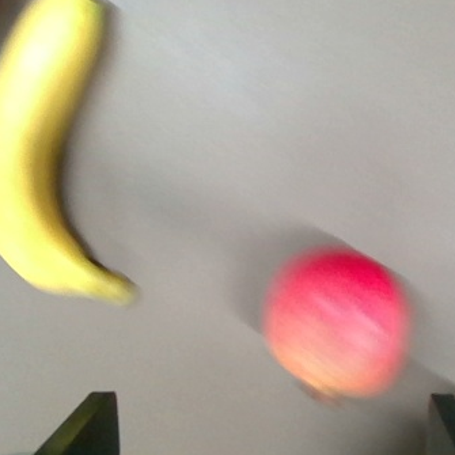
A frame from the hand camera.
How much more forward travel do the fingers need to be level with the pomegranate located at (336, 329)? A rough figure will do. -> about 10 cm
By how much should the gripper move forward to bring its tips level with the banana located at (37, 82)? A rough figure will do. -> about 15 cm
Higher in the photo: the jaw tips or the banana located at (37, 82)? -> the banana located at (37, 82)
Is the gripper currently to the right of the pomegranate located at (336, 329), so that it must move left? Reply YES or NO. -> NO
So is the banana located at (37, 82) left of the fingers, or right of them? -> left
